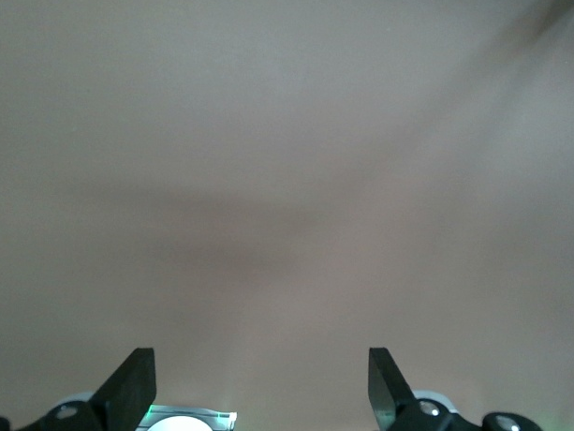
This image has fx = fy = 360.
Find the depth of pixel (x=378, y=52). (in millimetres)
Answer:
~586 millimetres
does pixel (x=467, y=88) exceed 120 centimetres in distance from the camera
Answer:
no
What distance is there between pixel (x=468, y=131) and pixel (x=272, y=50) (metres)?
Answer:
~0.369 metres
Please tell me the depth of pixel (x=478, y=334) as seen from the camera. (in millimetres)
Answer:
~757 millimetres
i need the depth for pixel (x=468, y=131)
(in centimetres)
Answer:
~64.1 centimetres
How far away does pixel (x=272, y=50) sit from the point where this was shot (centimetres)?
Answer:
~56.4 centimetres
